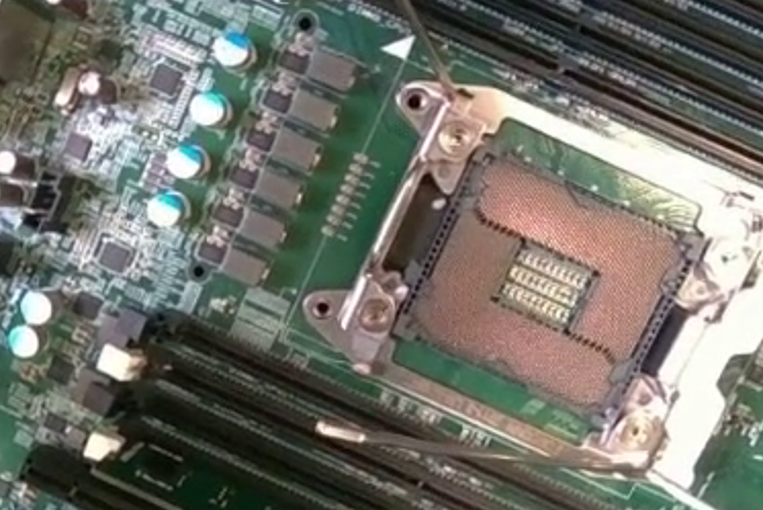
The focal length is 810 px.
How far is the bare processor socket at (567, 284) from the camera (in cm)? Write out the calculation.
Real span: about 8.9 cm
Edge pixels: (393, 206), (738, 362)
Apparent span = sqrt((738 - 393)^2 + (362 - 206)^2) = 379 px
Depth = focal length * real span / apparent span = 810 * 8.9 / 379 = 19.0 cm
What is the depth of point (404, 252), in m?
0.201
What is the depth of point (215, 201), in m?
0.203
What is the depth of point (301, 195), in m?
0.201
